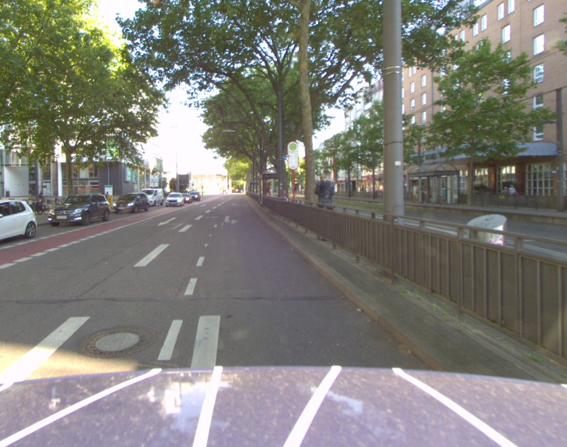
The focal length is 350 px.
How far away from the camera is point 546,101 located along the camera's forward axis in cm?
3682

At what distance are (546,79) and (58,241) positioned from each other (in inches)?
1694

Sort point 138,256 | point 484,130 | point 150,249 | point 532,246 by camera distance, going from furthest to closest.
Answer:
point 484,130
point 532,246
point 150,249
point 138,256

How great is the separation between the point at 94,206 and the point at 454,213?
21.4m

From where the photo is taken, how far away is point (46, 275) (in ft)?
21.8

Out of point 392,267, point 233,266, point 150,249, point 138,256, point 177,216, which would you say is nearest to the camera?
point 392,267

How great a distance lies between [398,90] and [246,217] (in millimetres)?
15279

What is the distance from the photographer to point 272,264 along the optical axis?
7.92m

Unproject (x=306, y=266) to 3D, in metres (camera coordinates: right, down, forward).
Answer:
(0.38, 0.87, 7.46)

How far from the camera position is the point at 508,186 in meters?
40.0

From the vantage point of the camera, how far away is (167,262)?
793cm

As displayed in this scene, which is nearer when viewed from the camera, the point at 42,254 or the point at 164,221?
the point at 42,254

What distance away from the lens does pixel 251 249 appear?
9708mm

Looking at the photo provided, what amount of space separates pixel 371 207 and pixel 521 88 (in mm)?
12486

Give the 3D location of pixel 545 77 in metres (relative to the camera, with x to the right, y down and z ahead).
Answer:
(23.64, -13.72, 36.62)

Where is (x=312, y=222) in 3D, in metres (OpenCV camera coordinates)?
(0.67, -0.05, 9.89)

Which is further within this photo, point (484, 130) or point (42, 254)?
point (484, 130)

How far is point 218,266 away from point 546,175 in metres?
42.6

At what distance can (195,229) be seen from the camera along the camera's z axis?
14557 mm

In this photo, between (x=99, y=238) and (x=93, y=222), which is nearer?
(x=99, y=238)

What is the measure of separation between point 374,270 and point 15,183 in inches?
2982

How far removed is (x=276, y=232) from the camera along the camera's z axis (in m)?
12.3

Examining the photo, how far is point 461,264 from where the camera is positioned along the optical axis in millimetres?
3835
